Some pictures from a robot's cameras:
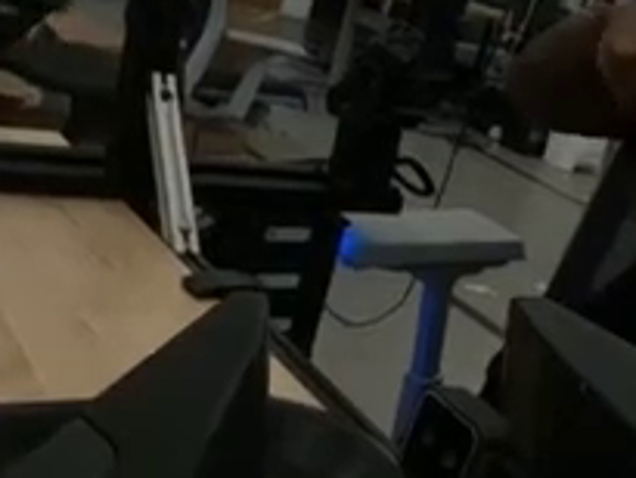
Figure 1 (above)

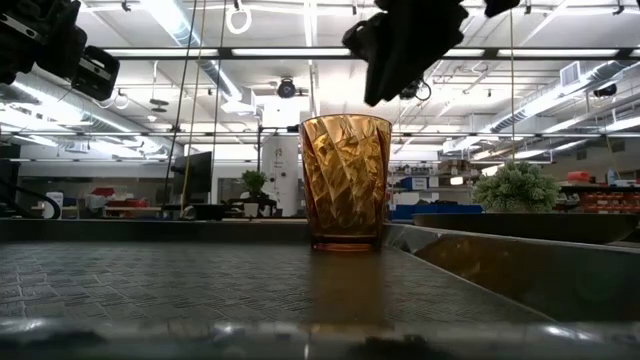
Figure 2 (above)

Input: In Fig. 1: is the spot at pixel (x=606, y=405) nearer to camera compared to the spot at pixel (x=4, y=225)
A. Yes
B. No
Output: A
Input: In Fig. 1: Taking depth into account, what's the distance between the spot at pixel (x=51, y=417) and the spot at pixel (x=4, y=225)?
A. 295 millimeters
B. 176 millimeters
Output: A
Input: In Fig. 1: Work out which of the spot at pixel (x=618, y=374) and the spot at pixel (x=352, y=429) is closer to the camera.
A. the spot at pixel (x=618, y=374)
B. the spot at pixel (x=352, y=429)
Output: A
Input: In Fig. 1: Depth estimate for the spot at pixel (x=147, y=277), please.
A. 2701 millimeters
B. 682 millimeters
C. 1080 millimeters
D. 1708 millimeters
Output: B
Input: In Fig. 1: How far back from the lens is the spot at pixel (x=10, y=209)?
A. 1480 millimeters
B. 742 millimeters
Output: B
